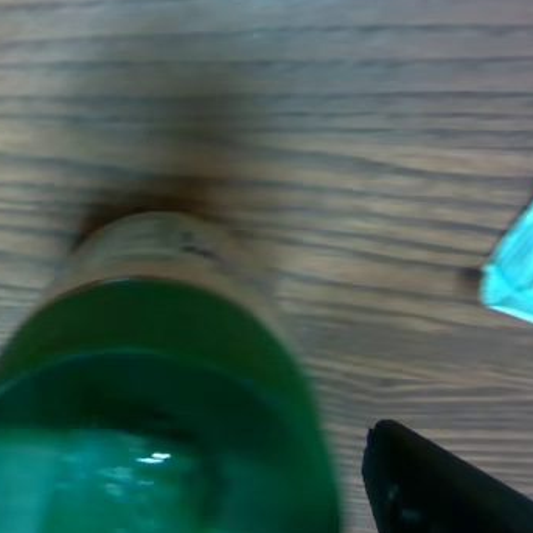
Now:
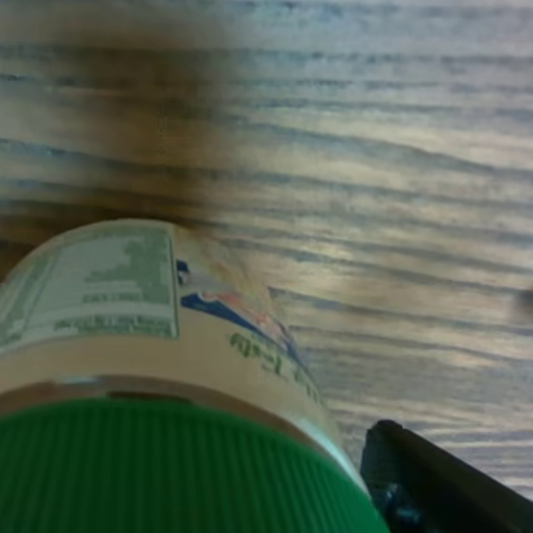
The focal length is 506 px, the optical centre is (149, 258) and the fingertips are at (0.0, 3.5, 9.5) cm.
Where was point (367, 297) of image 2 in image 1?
[339, 273]
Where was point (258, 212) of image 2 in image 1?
[253, 208]
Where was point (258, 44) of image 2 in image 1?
[248, 90]
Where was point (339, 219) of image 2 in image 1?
[313, 213]
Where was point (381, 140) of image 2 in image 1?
[338, 154]
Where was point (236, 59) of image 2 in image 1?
[234, 101]
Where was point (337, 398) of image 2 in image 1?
[322, 357]
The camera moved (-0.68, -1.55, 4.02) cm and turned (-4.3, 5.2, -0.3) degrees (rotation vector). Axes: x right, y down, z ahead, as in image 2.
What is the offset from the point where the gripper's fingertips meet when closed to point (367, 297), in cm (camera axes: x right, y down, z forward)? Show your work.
Same point in image 1: (339, 273)
Lens distortion: small
Without the rotation = (339, 273) rotated by (4.3, -5.2, 0.3) degrees = (288, 236)
Disparity in x = 288 - 367 = -79 px
Pixels from centre = 288 - 149 = 139 px
Depth = (focal length * move right - pixels from centre * move ahead) / disparity = (506 * (-0.68) - 139 * 4.02) / (-79) = (-344.08 - 558.78) / (-79) = -902.86 / (-79) = 11.4 cm
Right of the camera = (x - centre x) * depth / focal length = (367 - 149) * 11.4 / 506 = 4.9 cm
Down from the camera = (y - centre y) * depth / focal length = (297 - 258) * 11.4 / 506 = 0.9 cm
Offset = (right, down, depth) - fingertips = (4.9, 0.9, 11.4) - (0.0, 3.5, 9.5) = (4.9, -2.6, 1.9) cm
Between the fingers? no
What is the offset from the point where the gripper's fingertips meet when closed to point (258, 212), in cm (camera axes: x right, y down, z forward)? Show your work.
Same point in image 1: (253, 208)
Lens distortion: small
Without the rotation = (253, 208) rotated by (4.3, -5.2, 0.3) degrees = (207, 171)
Disparity in x = 207 - 258 = -51 px
Pixels from centre = 207 - 149 = 58 px
Depth = (focal length * move right - pixels from centre * move ahead) / disparity = (506 * (-0.68) - 58 * 4.02) / (-51) = (-344.08 - 233.16) / (-51) = -577.24 / (-51) = 11.3 cm
Right of the camera = (x - centre x) * depth / focal length = (258 - 149) * 11.3 / 506 = 2.4 cm
Down from the camera = (y - centre y) * depth / focal length = (212 - 258) * 11.3 / 506 = -1.0 cm
Offset = (right, down, depth) - fingertips = (2.4, -1.0, 11.3) - (0.0, 3.5, 9.5) = (2.4, -4.5, 1.8) cm
Between the fingers? no
